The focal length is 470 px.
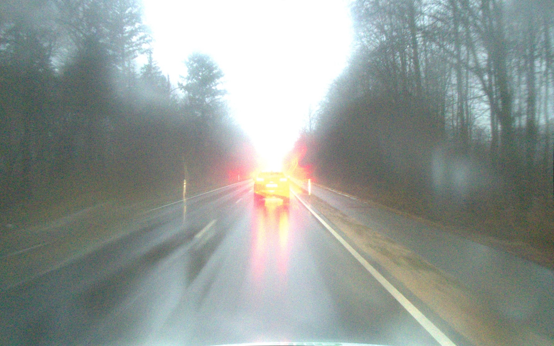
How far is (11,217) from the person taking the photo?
1841cm

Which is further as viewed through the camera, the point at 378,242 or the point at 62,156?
the point at 62,156

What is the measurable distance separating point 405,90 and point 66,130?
78.8 feet

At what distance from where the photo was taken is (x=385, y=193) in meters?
36.4

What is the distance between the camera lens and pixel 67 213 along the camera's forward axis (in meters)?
23.0

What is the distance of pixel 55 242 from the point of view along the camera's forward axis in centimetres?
1085

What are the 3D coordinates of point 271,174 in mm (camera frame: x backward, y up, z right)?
(-21733, -174, -442)

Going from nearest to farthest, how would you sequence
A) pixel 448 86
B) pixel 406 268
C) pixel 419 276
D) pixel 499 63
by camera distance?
pixel 419 276, pixel 406 268, pixel 499 63, pixel 448 86

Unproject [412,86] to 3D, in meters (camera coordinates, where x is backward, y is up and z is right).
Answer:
(-29.67, 5.07, 8.32)

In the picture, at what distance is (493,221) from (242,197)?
34.9 feet

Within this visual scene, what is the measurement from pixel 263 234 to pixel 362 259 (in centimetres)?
1343

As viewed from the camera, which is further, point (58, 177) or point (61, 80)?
point (58, 177)

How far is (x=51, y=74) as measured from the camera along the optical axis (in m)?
23.5

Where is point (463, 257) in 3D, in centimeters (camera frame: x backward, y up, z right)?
(-899, -160, 352)

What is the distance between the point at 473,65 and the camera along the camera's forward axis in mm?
22264

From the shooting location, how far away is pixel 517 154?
69.8 ft

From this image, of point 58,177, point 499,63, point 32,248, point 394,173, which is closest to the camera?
point 32,248

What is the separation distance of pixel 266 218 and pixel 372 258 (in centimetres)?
1357

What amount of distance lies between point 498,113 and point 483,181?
3.90 metres

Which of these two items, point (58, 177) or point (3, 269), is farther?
point (58, 177)

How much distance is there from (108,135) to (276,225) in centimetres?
1475

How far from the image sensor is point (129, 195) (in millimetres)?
38103

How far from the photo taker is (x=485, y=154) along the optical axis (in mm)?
20712
